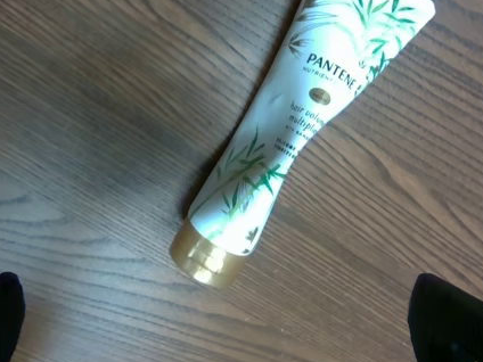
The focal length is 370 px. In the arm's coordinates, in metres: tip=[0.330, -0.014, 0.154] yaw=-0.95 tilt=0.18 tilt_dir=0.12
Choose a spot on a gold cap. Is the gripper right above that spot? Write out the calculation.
Gold cap: pixel (212, 265)
Going straight down, the gripper lands at: (187, 142)
Offset right in the picture: about 0.013 m
Offset up in the picture: about -0.065 m
Picture right, in the arm's axes = (cos(yaw), sin(yaw)) = (cos(-0.95), sin(-0.95)) = (0.582, -0.813)
Picture up, in the arm's axes = (-sin(yaw), cos(yaw)) = (0.813, 0.582)
Move = offset right * picture right + offset up * picture up = 0.013 * (0.582, -0.813) + (-0.065) * (0.813, 0.582) = (-0.045, -0.048) m
Target = tip + move = (0.330, -0.014) + (-0.045, -0.048) = (0.285, -0.062) m
Distance to move = sqrt((-0.045)^2 + (-0.048)^2) = 0.066 m
Lined up (within 0.02 m)? 0.066 >= 0.02, so no
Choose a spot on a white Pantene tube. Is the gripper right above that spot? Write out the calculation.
White Pantene tube: pixel (363, 14)
Going straight down, the gripper lands at: (187, 142)
Offset right in the picture: about 0.097 m
Offset up in the picture: about 0.081 m
Picture right, in the arm's axes = (cos(yaw), sin(yaw)) = (cos(-0.95), sin(-0.95)) = (0.582, -0.813)
Picture up, in the arm's axes = (-sin(yaw), cos(yaw)) = (0.813, 0.582)
Move = offset right * picture right + offset up * picture up = 0.097 * (0.582, -0.813) + 0.081 * (0.813, 0.582) = (0.122, -0.032) m
Target = tip + move = (0.330, -0.014) + (0.122, -0.032) = (0.452, -0.046) m
Distance to move = sqrt(0.122^2 + (-0.032)^2) = 0.126 m
Lined up (within 0.02 m)? 0.126 >= 0.02, so no
